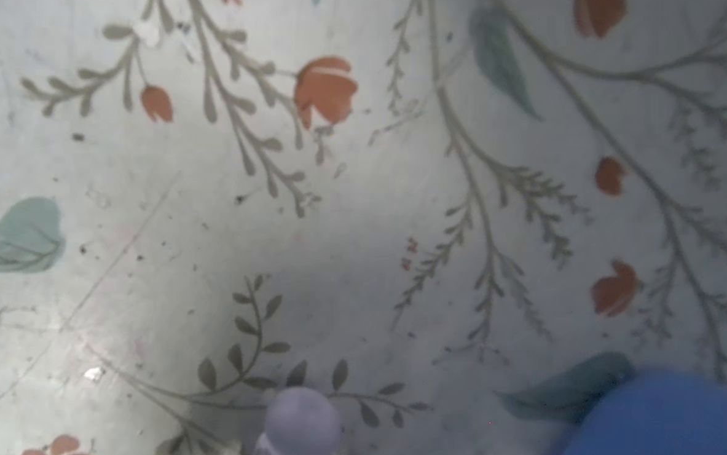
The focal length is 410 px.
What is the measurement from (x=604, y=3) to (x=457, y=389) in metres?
0.078

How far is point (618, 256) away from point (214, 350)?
0.297 ft

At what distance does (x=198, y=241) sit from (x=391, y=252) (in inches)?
1.56

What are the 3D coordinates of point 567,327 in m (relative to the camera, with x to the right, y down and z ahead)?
(0.045, 0.022, 0.106)

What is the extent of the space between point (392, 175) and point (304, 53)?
0.090 feet

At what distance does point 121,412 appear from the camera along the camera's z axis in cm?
7.8

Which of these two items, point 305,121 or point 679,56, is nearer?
point 305,121

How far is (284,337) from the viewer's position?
8.6 cm

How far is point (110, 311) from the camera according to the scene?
0.074 m

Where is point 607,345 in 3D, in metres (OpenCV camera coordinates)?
(0.055, 0.026, 0.110)

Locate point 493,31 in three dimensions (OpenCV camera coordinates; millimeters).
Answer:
(22, -34, 86)

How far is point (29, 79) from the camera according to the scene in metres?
0.062

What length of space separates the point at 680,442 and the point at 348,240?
0.077 metres

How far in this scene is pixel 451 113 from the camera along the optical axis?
0.087m

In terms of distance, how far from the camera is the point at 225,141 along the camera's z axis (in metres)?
0.075

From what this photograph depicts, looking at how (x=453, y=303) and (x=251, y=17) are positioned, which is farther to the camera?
(x=453, y=303)

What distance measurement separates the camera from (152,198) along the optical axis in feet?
0.238

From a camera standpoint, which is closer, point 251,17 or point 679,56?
point 251,17

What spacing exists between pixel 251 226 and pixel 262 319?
0.062 ft

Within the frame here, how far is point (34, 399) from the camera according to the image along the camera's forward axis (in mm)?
72

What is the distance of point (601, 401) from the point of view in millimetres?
110
